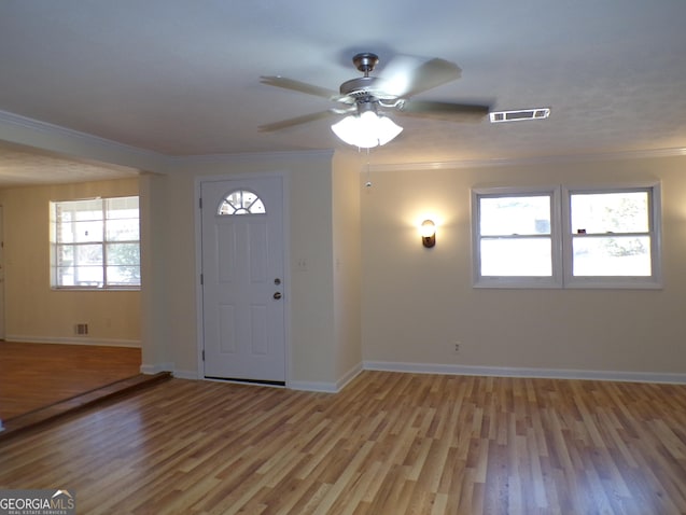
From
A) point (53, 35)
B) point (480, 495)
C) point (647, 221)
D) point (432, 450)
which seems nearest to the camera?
point (53, 35)

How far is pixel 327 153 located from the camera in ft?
15.9

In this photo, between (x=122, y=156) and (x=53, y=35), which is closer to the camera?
(x=53, y=35)

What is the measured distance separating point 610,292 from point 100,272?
21.3 ft

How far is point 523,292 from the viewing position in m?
5.38

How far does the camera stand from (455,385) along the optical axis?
5104mm

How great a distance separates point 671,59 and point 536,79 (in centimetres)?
67

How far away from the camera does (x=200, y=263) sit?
532cm

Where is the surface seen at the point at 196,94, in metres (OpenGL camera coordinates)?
(-0.92, 1.02, -3.13)

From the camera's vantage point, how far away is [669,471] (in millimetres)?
3029

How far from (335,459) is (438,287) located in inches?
108

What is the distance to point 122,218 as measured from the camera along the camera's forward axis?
22.8ft

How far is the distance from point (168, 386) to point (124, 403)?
0.60m

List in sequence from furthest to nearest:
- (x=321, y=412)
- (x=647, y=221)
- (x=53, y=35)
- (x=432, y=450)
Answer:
(x=647, y=221) > (x=321, y=412) > (x=432, y=450) > (x=53, y=35)

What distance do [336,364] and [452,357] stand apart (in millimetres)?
1445

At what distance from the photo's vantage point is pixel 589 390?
189 inches

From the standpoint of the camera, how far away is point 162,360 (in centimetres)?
539

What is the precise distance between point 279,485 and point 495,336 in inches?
129

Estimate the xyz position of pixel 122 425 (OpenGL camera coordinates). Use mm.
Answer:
(-1751, -1328, -3963)

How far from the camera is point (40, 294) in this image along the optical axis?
7.33 meters

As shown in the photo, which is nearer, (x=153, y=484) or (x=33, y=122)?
(x=153, y=484)

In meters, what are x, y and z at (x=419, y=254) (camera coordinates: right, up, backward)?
(0.87, 0.03, -5.65)

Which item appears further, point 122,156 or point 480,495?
point 122,156
